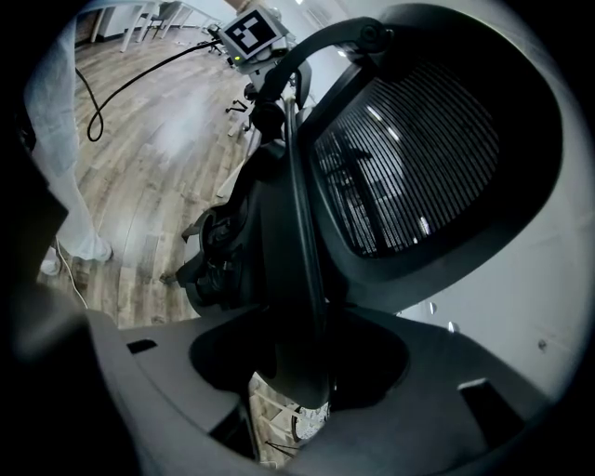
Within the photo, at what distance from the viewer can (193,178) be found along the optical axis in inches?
37.04

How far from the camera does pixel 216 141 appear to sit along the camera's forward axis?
1.189 metres

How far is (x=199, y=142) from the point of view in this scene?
3.367 feet

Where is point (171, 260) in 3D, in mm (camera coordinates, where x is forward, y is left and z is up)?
(694, 811, -163)

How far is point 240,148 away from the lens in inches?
57.11

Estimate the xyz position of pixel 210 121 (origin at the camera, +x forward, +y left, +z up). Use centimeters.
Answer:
(116.9, 101.6, 130.0)

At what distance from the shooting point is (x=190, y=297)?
1.387ft

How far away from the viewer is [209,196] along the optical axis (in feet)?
3.369

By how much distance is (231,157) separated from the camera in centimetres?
132.0

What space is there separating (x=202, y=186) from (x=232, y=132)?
35.25 inches

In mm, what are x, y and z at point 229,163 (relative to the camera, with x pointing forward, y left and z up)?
(1271, 733, 748)

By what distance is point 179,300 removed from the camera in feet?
2.186

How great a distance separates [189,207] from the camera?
0.869m
